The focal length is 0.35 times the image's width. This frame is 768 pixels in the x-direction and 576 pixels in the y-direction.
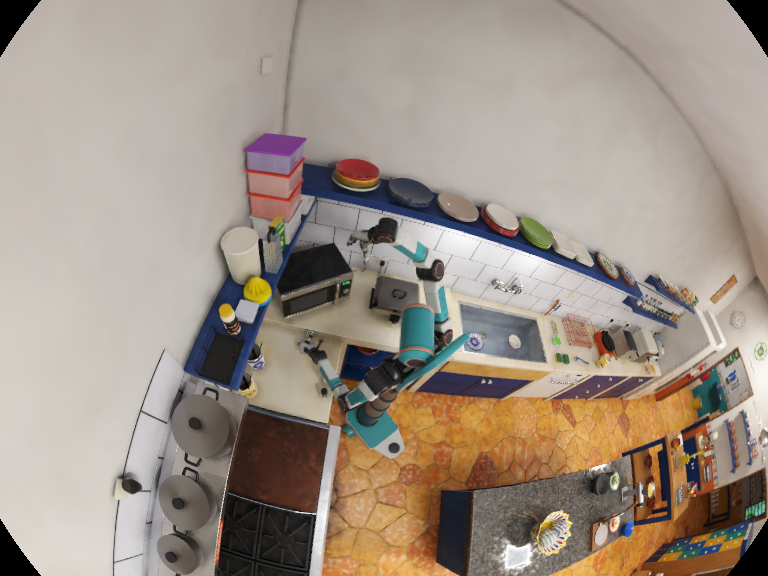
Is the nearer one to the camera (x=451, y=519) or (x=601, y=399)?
(x=451, y=519)

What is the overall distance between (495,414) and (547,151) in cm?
256.8

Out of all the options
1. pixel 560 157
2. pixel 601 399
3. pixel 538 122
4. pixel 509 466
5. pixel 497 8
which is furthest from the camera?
pixel 601 399

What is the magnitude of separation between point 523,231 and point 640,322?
2.791 meters

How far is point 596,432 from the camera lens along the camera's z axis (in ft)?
8.419

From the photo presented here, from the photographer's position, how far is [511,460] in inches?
88.19

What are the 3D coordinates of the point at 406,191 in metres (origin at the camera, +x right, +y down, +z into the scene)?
(0.124, -0.533, 1.424)

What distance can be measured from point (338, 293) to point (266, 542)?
1619mm

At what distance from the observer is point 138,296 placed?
0.544m

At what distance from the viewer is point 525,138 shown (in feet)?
3.971

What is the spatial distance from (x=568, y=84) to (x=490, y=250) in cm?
127.5

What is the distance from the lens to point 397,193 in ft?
4.496

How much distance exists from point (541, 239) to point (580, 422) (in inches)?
115.20

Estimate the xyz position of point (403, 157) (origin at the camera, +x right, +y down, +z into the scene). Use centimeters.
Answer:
(11.1, -74.5, 141.6)

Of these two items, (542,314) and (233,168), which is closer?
(233,168)

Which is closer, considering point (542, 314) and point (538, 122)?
point (538, 122)

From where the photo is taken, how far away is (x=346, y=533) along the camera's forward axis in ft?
5.172

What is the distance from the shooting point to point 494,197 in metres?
1.543

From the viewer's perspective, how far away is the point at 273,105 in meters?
1.068

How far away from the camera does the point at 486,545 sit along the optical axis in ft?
3.359

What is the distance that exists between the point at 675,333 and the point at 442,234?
4.026 metres

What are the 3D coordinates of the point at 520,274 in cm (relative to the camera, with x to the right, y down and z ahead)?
(112.3, -11.1, 202.6)

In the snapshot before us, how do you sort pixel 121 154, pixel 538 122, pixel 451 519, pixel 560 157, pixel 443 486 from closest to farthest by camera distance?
pixel 121 154 < pixel 538 122 < pixel 560 157 < pixel 451 519 < pixel 443 486
